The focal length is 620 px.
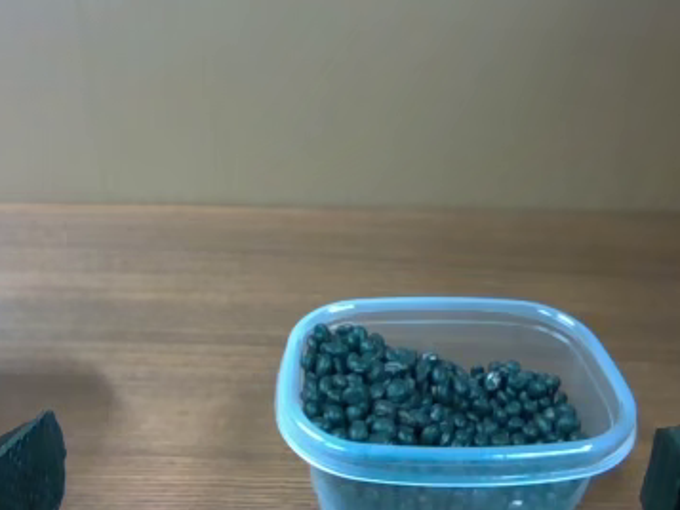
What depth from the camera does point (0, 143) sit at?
60.7 centimetres

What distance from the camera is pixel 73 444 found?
1.146 feet

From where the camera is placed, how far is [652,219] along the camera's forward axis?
0.621 m

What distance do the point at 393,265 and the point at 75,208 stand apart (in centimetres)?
32.5

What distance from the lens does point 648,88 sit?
22.72 inches

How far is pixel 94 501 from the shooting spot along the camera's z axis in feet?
1.035

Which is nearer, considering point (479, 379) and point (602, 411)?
point (602, 411)

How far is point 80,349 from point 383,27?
0.368 metres

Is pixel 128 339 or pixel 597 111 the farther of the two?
pixel 597 111

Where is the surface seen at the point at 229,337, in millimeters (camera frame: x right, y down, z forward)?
(-76, 57, 435)

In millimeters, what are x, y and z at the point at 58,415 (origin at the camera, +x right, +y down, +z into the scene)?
(-163, 93, 369)

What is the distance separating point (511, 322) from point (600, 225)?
12.58 inches

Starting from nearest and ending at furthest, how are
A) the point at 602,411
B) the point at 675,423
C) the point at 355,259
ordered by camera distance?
the point at 602,411 < the point at 675,423 < the point at 355,259

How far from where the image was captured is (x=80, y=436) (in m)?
0.354

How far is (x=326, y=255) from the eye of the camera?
1.784ft

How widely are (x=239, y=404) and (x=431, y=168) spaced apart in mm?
336

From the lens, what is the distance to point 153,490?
1.058ft

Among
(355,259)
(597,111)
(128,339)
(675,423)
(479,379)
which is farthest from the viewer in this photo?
(597,111)

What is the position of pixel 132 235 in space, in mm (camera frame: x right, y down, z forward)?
(-189, -19, 571)

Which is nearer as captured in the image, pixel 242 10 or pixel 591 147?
pixel 242 10

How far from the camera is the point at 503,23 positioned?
1.803 feet

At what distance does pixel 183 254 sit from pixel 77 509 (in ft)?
0.854

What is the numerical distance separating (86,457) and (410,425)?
17.9 centimetres
